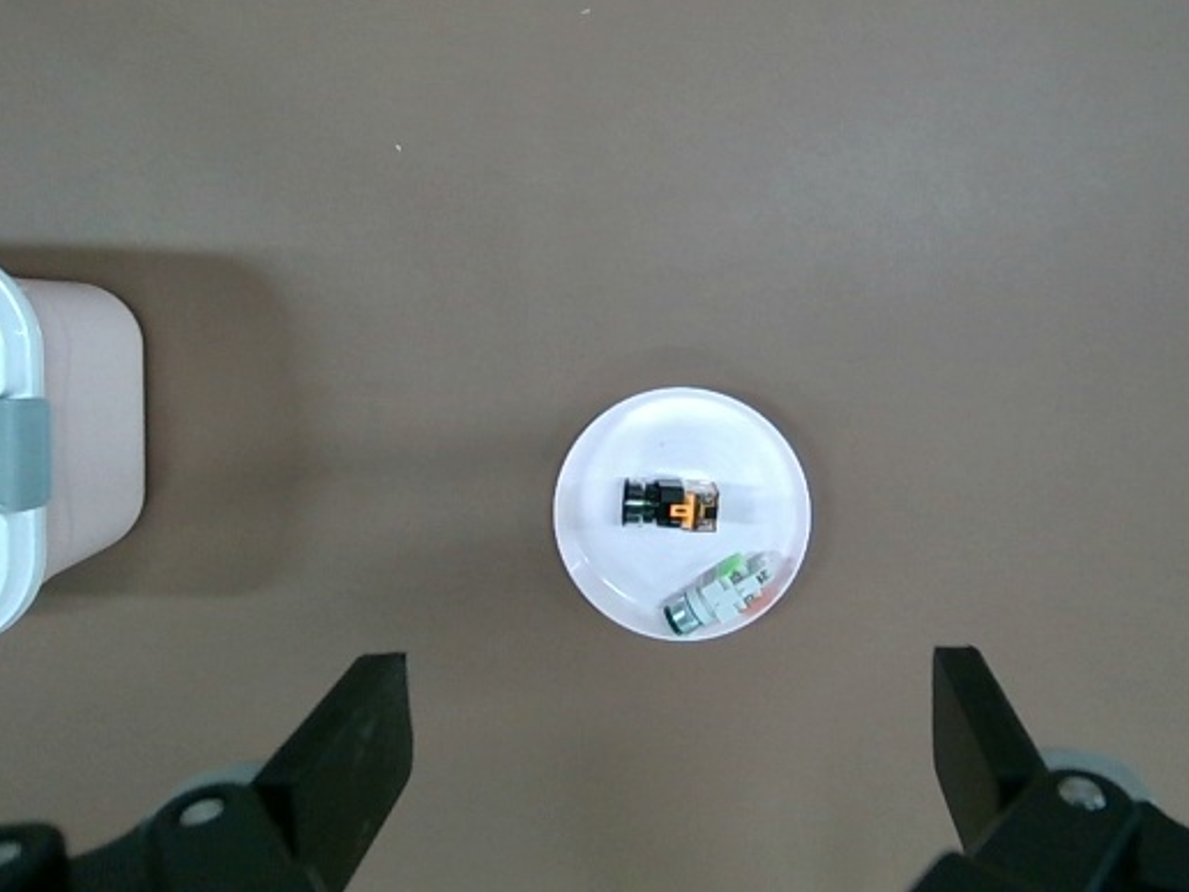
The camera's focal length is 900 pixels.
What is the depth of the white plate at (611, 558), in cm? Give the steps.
Actual size ≈ 18.4 cm
Edge pixels: (591, 422), (773, 605)
Size in the image = √((773 − 591)² + (605 − 422)²) = 258 px
Depth = focal length × actual size / size in the image = 900 × 18.4 / 258 = 64.2 cm
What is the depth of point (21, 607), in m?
0.528
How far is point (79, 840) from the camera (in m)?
0.684
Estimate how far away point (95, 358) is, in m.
0.590
